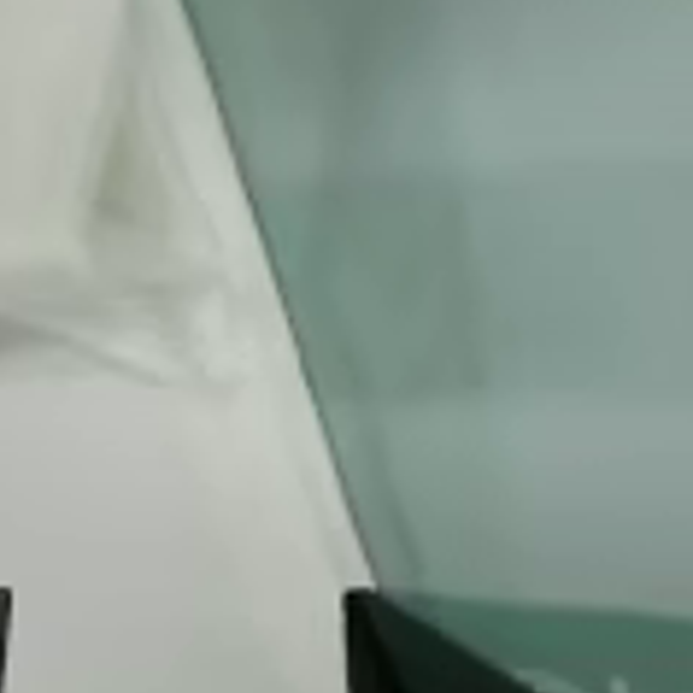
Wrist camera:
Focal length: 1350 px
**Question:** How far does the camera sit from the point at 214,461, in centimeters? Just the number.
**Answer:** 25.0

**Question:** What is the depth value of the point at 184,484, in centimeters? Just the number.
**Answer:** 25.6

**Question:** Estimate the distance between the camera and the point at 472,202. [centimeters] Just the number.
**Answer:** 20.3

